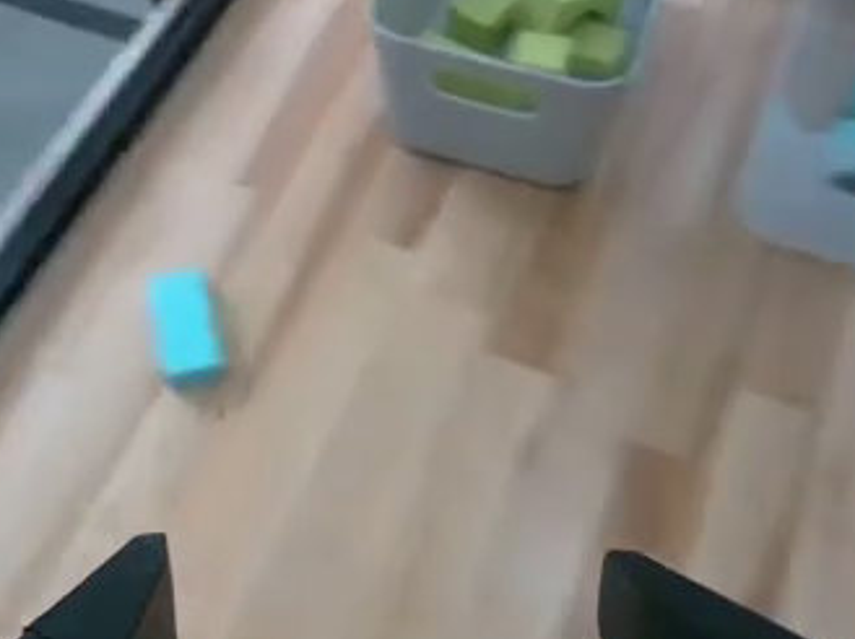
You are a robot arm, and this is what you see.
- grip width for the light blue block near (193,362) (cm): 3.2
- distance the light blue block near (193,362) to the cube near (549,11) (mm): 286
